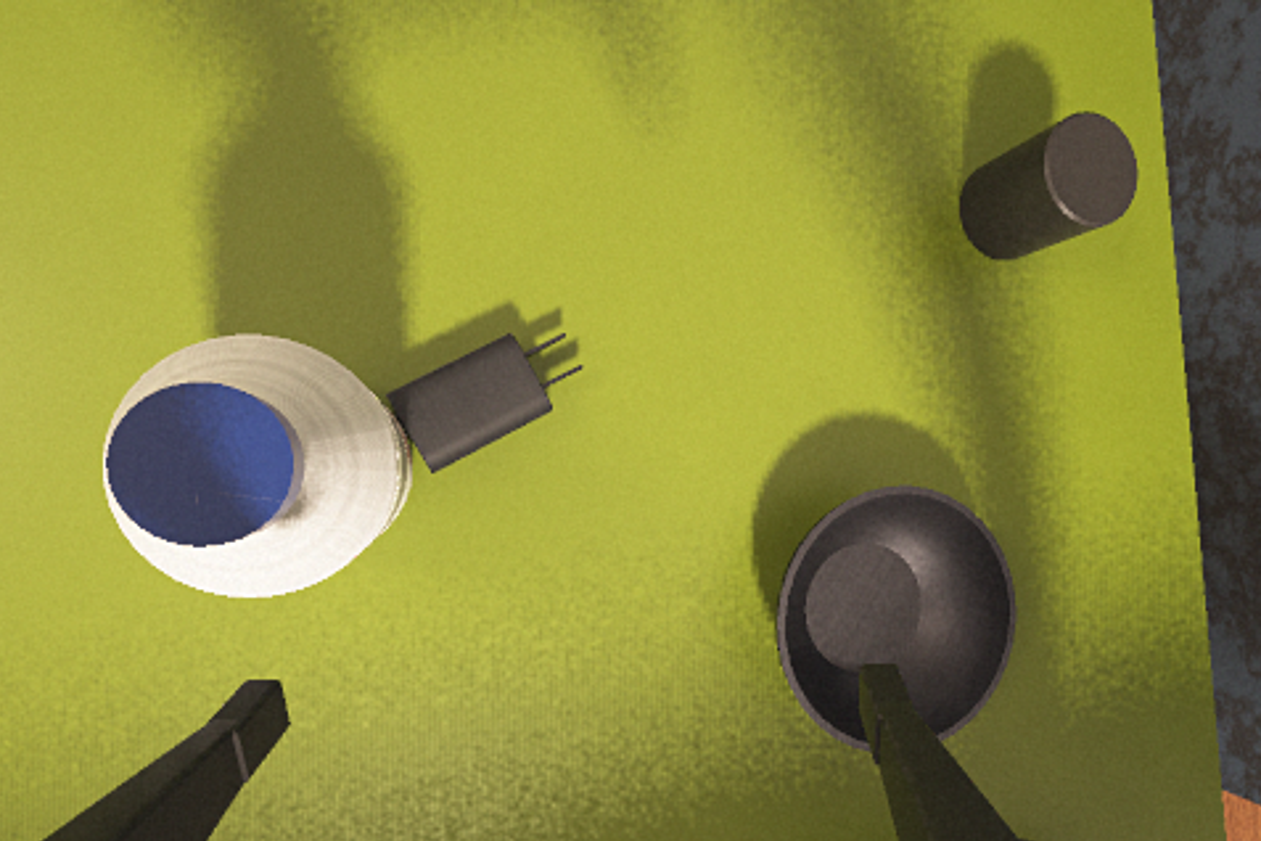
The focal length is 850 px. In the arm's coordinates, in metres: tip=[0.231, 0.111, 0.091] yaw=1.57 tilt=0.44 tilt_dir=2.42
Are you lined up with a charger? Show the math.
Charger: pixel (474, 400)
Spot straight below the gripper: (506, 574)
Error right in the image ≈ -0.010 m
Error up in the image ≈ 0.063 m
Image right, in the arm's axes = (cos(yaw), sin(yaw)) = (cos(1.57), sin(1.57)) = (0.001, 1.000)
Image up, in the arm's axes = (-sin(yaw), cos(yaw)) = (-1.000, 0.001)
Move = error right * image right + error up * image up = -0.010 * (0.001, 1.000) + 0.063 * (-1.000, 0.001) = (-0.063, -0.010) m
New position = tip + move = (0.231, 0.111) + (-0.063, -0.010) = (0.168, 0.101) m
Distance to move = sqrt((-0.063)^2 + (-0.010)^2) = 0.064 m
Lined up (within 0.02 m)? 0.064 >= 0.02, so no
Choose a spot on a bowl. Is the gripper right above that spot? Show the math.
Bowl: pixel (897, 606)
Spot straight below the gripper: (506, 574)
Error right in the image ≈ 0.159 m
Error up in the image ≈ -0.023 m
Image right, in the arm's axes = (cos(yaw), sin(yaw)) = (cos(1.57), sin(1.57)) = (0.001, 1.000)
Image up, in the arm's axes = (-sin(yaw), cos(yaw)) = (-1.000, 0.001)
Move = error right * image right + error up * image up = 0.159 * (0.001, 1.000) + (-0.023) * (-1.000, 0.001) = (0.023, 0.159) m
New position = tip + move = (0.231, 0.111) + (0.023, 0.159) = (0.254, 0.270) m
Distance to move = sqrt(0.023^2 + 0.159^2) = 0.161 m
Lined up (within 0.02 m)? 0.161 >= 0.02, so no
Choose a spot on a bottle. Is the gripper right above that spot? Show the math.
Bottle: pixel (252, 466)
Spot straight below the gripper: (506, 574)
Error right in the image ≈ -0.054 m
Error up in the image ≈ 0.041 m
Image right, in the arm's axes = (cos(yaw), sin(yaw)) = (cos(1.57), sin(1.57)) = (0.001, 1.000)
Image up, in the arm's axes = (-sin(yaw), cos(yaw)) = (-1.000, 0.001)
Move = error right * image right + error up * image up = -0.054 * (0.001, 1.000) + 0.041 * (-1.000, 0.001) = (-0.041, -0.054) m
New position = tip + move = (0.231, 0.111) + (-0.041, -0.054) = (0.190, 0.057) m
Distance to move = sqrt((-0.041)^2 + (-0.054)^2) = 0.068 m
Lined up (within 0.02 m)? 0.068 >= 0.02, so no
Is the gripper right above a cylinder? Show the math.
Cylinder: pixel (1050, 189)
Spot straight below the gripper: (506, 574)
Error right in the image ≈ 0.198 m
Error up in the image ≈ 0.138 m
Image right, in the arm's axes = (cos(yaw), sin(yaw)) = (cos(1.57), sin(1.57)) = (0.001, 1.000)
Image up, in the arm's axes = (-sin(yaw), cos(yaw)) = (-1.000, 0.001)
Move = error right * image right + error up * image up = 0.198 * (0.001, 1.000) + 0.138 * (-1.000, 0.001) = (-0.138, 0.198) m
New position = tip + move = (0.231, 0.111) + (-0.138, 0.198) = (0.093, 0.309) m
Distance to move = sqrt((-0.138)^2 + 0.198^2) = 0.241 m
Lined up (within 0.02 m)? 0.241 >= 0.02, so no
